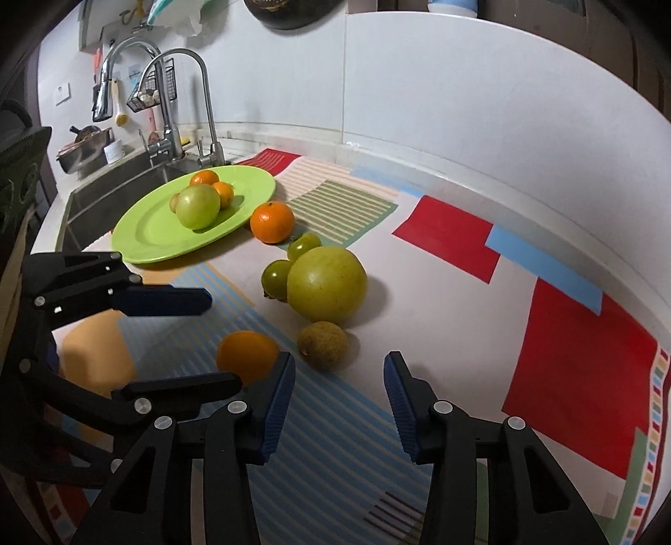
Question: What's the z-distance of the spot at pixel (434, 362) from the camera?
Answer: 154 mm

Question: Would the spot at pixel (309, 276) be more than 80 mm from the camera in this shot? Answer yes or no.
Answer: yes

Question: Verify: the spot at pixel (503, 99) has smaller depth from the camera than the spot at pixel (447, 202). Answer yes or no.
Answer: yes

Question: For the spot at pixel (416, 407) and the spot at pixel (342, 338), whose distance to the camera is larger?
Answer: the spot at pixel (342, 338)

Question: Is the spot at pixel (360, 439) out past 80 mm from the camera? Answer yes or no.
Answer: yes

